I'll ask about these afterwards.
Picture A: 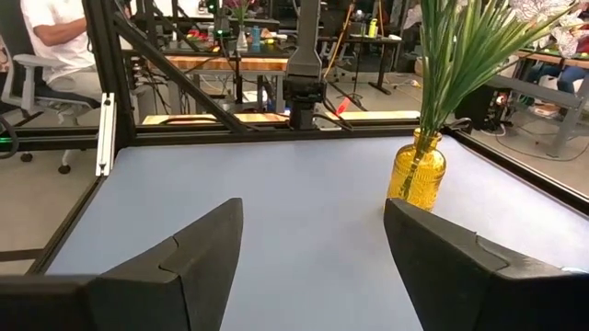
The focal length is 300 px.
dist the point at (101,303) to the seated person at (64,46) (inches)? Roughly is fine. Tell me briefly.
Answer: Approximately 95 inches.
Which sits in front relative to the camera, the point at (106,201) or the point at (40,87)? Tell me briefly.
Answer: The point at (106,201) is closer to the camera.
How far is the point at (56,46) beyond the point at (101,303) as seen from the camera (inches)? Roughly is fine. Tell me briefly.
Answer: The point at (56,46) is 71 inches farther back.
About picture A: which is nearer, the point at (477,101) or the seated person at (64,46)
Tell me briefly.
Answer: It's the seated person at (64,46).
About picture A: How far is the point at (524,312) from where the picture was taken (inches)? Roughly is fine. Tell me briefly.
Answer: 2 inches or so.
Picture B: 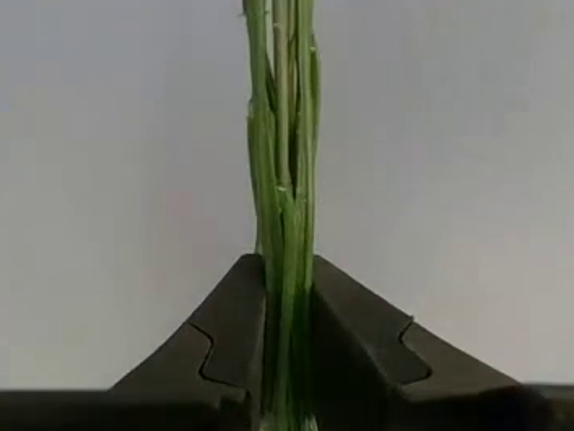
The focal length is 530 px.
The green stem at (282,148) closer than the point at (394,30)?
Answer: Yep.
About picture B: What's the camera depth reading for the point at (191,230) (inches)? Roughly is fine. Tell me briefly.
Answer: 7 inches.
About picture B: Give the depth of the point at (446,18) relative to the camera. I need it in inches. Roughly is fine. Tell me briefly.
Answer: I'd say 6 inches.
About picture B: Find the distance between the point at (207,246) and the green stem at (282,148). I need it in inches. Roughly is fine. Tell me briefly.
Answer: It's about 4 inches.
